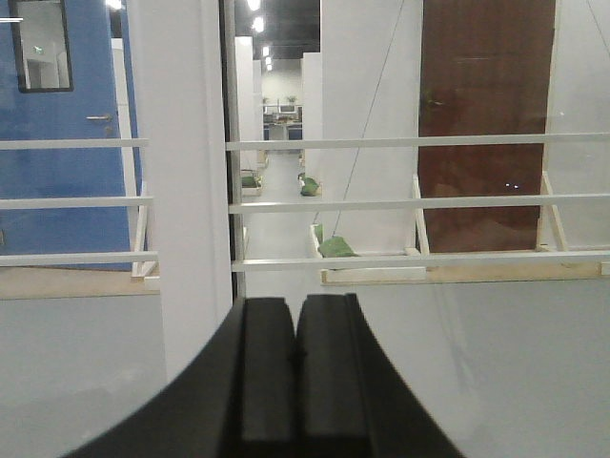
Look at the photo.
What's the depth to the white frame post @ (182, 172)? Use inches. 18.6 inches
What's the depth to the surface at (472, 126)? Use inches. 19.3 inches
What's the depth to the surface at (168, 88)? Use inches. 19.1 inches
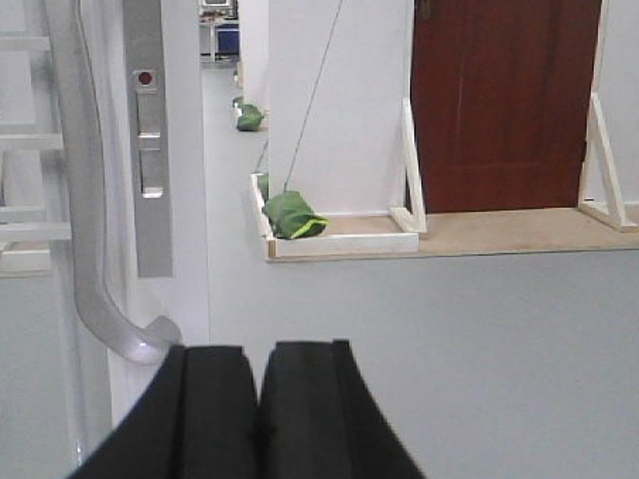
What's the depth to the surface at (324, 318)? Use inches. 87.9 inches
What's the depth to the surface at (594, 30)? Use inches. 112.9 inches
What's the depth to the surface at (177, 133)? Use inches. 19.3 inches
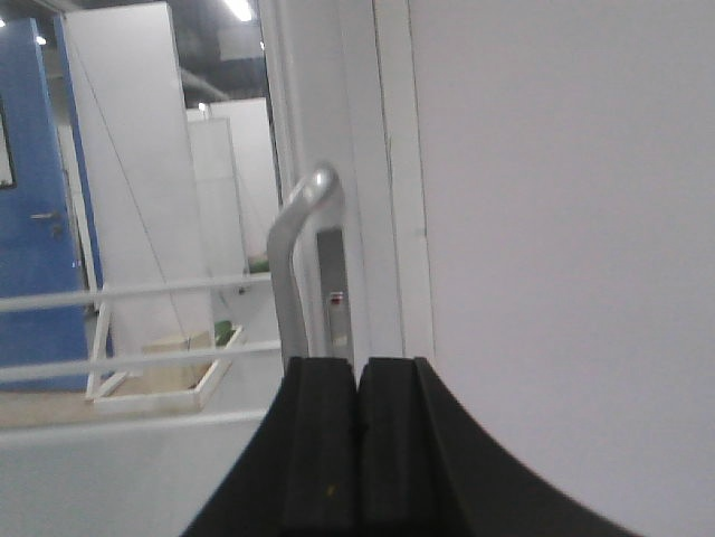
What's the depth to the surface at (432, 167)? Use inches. 20.3 inches
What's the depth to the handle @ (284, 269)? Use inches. 18.2 inches
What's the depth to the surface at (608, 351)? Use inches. 22.1 inches
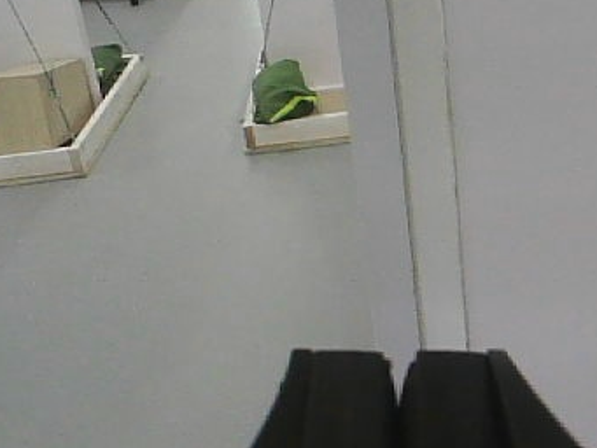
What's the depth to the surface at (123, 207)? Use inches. 103.6 inches
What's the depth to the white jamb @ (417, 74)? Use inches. 19.3 inches
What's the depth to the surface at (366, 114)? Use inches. 19.6 inches
